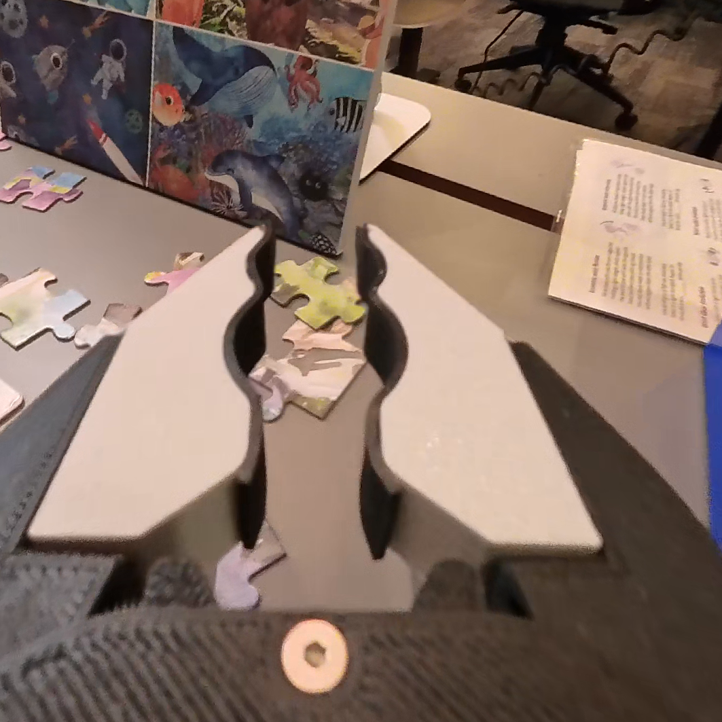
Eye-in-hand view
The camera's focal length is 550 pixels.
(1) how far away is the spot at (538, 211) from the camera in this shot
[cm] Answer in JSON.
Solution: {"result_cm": 38.6}
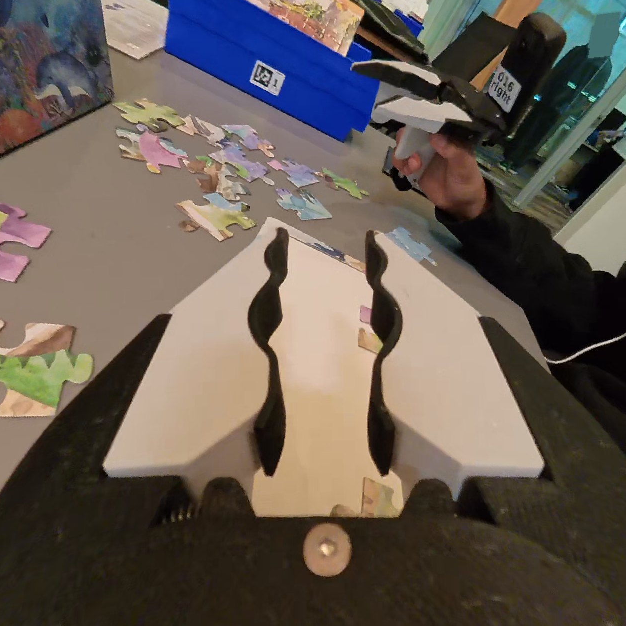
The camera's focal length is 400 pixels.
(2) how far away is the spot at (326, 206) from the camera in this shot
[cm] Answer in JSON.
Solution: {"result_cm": 40.4}
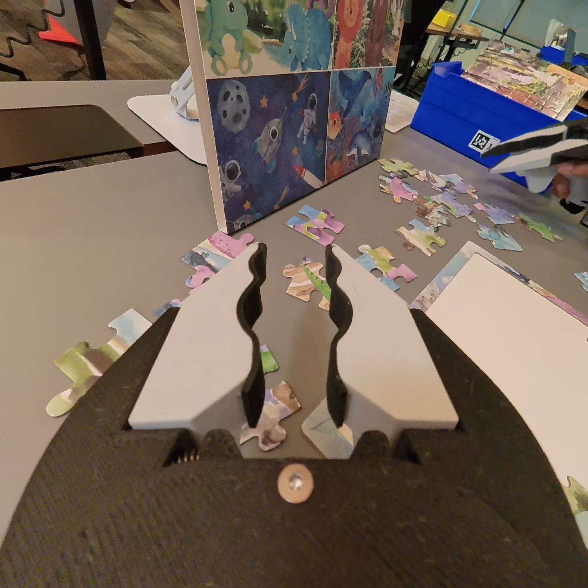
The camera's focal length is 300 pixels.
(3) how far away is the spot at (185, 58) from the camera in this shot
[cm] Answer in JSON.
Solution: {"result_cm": 246.9}
